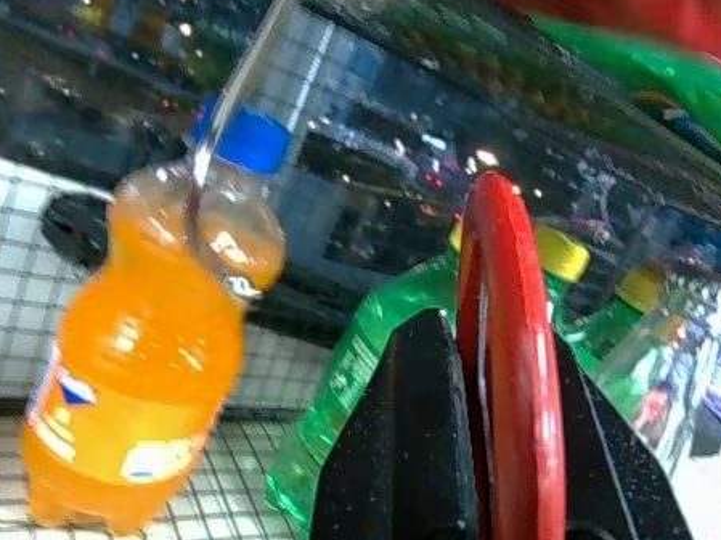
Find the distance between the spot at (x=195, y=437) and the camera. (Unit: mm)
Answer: 230 mm
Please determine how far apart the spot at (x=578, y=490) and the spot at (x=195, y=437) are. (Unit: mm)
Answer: 191 mm
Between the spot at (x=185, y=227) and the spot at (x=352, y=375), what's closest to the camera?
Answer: The spot at (x=185, y=227)
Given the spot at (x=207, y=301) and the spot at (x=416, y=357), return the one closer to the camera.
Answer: The spot at (x=416, y=357)
